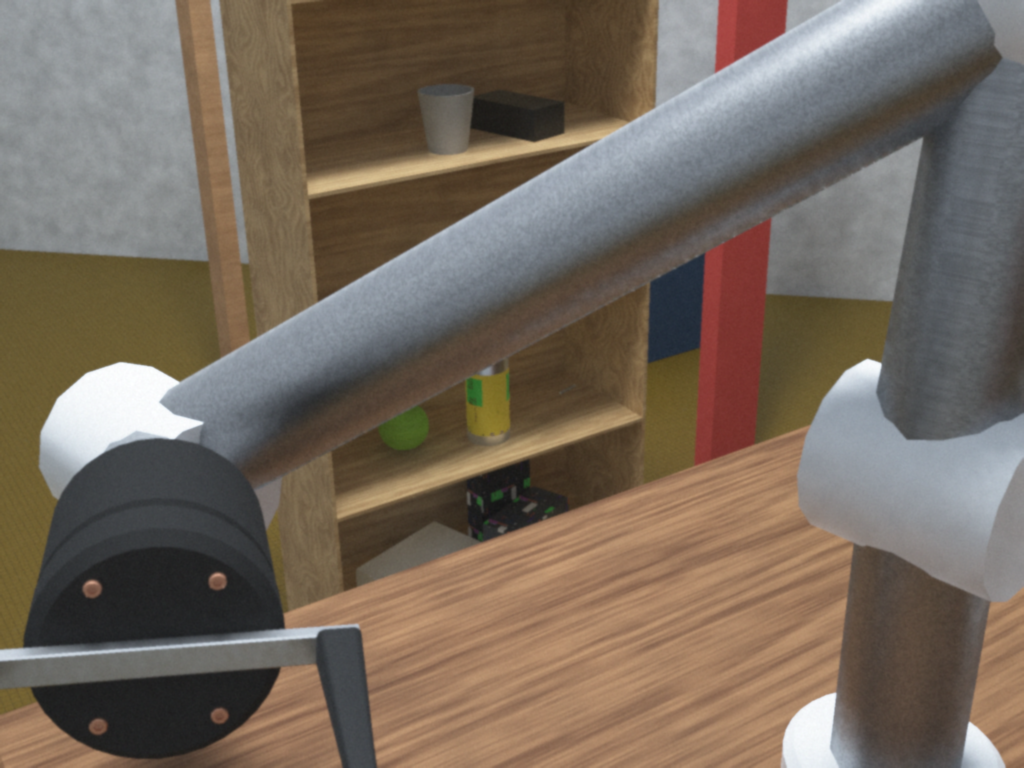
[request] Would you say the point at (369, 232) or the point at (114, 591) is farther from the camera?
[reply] point at (369, 232)
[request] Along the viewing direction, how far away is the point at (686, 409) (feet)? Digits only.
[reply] 9.3
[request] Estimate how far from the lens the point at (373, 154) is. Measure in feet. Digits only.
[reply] 5.1
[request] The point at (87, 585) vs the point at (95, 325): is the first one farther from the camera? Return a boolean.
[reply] False
